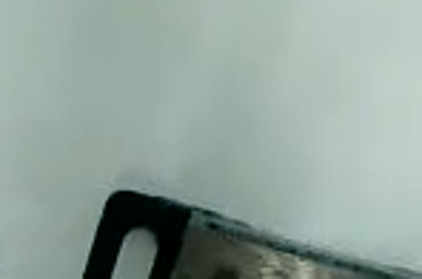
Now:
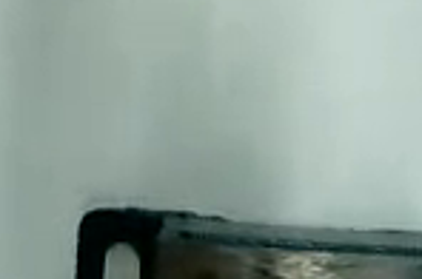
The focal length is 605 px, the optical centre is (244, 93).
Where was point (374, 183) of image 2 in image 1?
[399, 219]
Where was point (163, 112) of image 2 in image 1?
[212, 108]
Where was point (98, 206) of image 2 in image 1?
[128, 187]
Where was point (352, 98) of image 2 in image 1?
[394, 133]
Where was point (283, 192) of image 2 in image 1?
[308, 211]
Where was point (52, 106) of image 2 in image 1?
[105, 79]
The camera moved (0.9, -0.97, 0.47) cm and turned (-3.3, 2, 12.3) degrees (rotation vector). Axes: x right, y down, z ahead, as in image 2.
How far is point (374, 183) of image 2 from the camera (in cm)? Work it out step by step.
Match in image 1: (399, 219)
Lens distortion: too large to triangulate
Estimated depth: about 19.3 cm
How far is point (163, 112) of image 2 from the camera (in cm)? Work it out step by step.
Match in image 1: (212, 108)
Lens distortion: small
With the camera's turn undone = (212, 108) rotated by (3.3, -2, -12.3) degrees = (191, 82)
Parallax in y = 82 - 112 = -30 px
Pixels from centre = 82 - 93 = -11 px
Depth = (focal length * move down - pixels from centre * move ahead) / parallax = (605 * (-0.97) - (-11) * 0.47) / (-30) = (-586.85 - (-5.17)) / (-30) = -581.68 / (-30) = 19.4 cm
